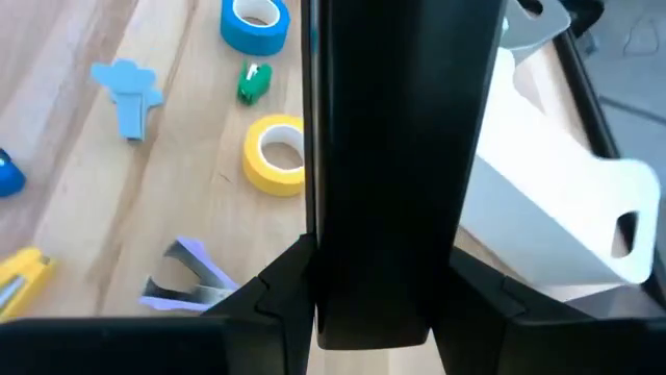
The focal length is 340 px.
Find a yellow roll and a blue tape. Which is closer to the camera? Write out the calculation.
Yellow roll: pixel (278, 128), depth ≈ 26.7 cm
Blue tape: pixel (255, 40), depth ≈ 30.1 cm
Comparison: 26.7 < 30.1
Closer: yellow roll
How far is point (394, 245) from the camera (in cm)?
7.7
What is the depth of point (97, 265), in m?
0.21
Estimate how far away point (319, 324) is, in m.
0.09
